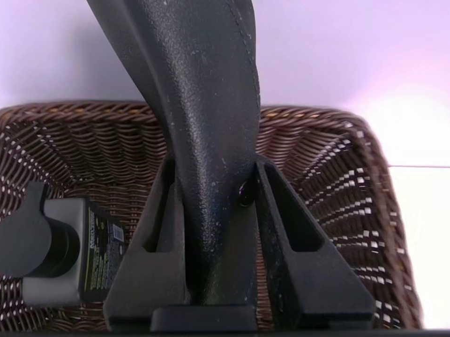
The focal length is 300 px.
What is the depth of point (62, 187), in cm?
30.1
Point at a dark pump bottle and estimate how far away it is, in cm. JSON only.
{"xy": [58, 246], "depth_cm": 15.5}
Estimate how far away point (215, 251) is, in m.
0.100
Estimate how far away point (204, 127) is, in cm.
9.1
